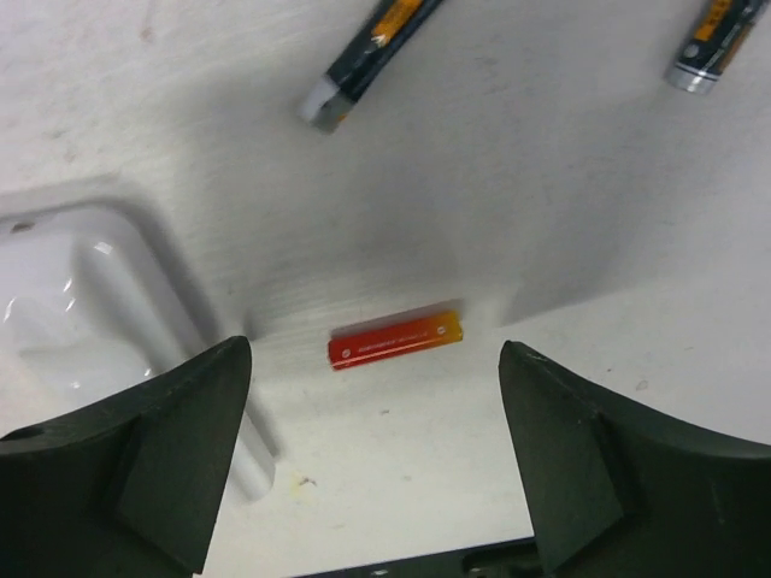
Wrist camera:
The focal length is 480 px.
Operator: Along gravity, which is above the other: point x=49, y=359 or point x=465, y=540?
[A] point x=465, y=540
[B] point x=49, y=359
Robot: B
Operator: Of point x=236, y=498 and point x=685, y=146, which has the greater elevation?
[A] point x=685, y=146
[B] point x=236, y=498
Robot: B
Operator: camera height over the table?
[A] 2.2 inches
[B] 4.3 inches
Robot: B
